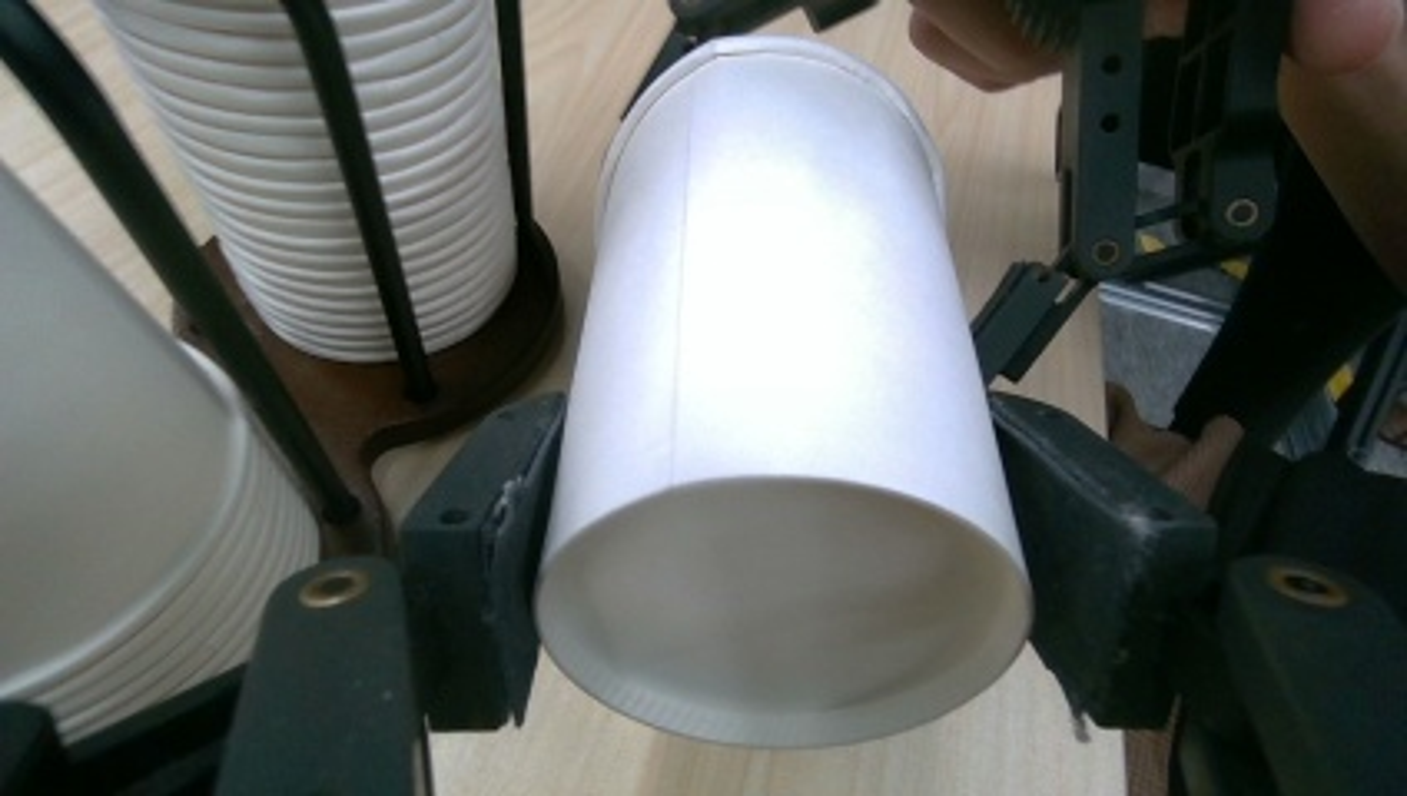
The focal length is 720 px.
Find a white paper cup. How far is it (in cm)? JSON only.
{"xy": [784, 588], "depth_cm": 7.3}
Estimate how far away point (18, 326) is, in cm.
8.8
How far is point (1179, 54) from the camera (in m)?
0.136
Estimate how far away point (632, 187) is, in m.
0.098
